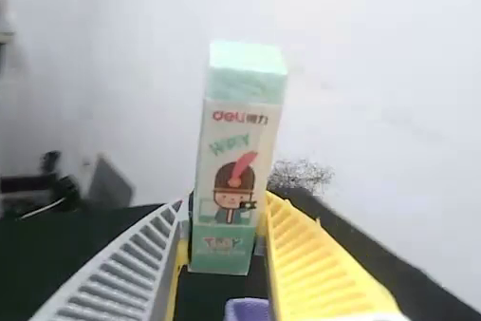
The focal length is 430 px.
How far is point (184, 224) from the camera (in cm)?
12.2
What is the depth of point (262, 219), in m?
0.124
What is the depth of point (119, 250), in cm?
10.3
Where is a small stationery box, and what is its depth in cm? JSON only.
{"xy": [236, 154], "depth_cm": 11.1}
